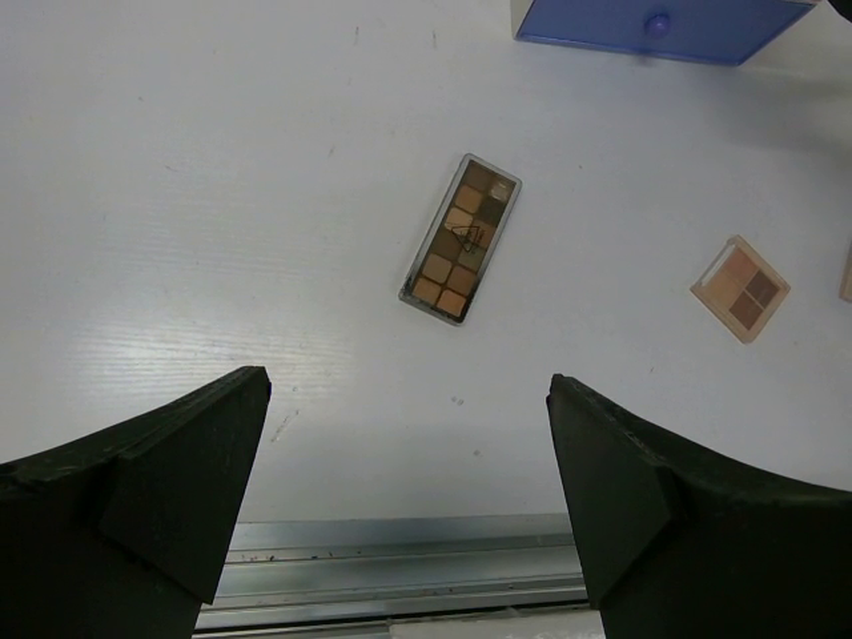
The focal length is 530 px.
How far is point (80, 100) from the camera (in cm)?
36.5
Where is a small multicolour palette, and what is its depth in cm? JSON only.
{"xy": [457, 249], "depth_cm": 39.7}
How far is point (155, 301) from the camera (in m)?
0.356
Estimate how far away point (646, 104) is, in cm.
45.8
